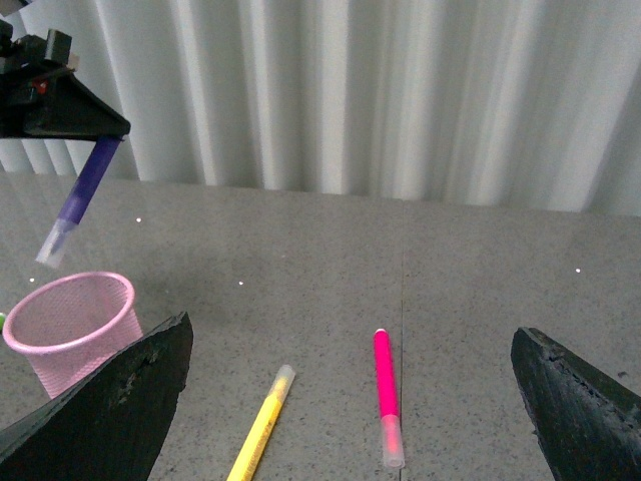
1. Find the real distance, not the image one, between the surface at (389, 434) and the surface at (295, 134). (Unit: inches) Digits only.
20.3
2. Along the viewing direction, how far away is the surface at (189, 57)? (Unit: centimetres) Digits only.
62.3
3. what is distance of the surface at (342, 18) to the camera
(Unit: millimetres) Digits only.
563
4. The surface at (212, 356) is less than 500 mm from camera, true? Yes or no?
yes
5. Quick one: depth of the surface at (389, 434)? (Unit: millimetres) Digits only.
310
